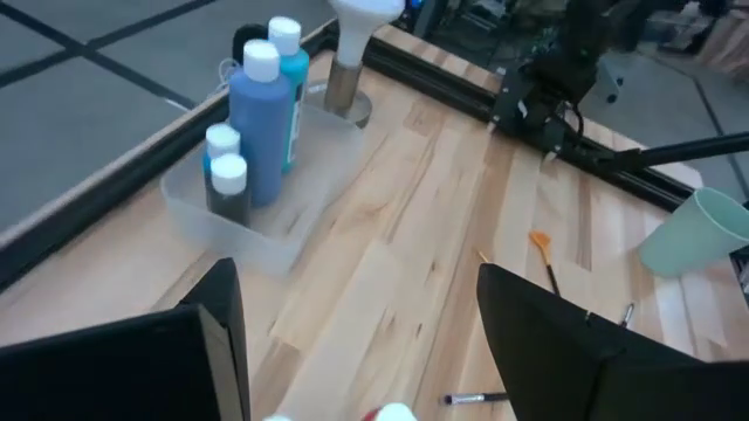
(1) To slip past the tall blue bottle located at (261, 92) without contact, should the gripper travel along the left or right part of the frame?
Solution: Right.
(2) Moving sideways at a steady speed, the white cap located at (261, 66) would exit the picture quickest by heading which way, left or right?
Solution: Left.
